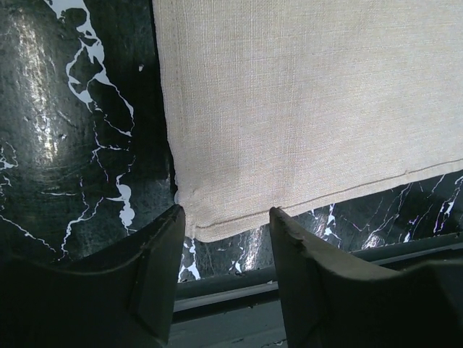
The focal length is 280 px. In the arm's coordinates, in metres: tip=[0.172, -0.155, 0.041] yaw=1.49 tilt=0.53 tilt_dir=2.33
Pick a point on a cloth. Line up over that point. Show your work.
Cloth: pixel (306, 105)
Where the gripper would land: (210, 184)
Offset right in the picture ≈ 0.063 m
Offset up in the picture ≈ 0.045 m
Picture right, in the arm's axes = (cos(yaw), sin(yaw)) = (cos(1.49), sin(1.49)) = (0.081, 0.997)
Picture up, in the arm's axes = (-sin(yaw), cos(yaw)) = (-0.997, 0.081)
Move = offset right × picture right + offset up × picture up = 0.063 × (0.081, 0.997) + 0.045 × (-0.997, 0.081) = (-0.040, 0.066) m
New position = tip + move = (0.172, -0.155) + (-0.040, 0.066) = (0.132, -0.089) m
Length of the move = √((-0.040)² + 0.066²) = 0.077 m
Lined up before the move (within 0.02 m)? 0.077 ≥ 0.02, so no
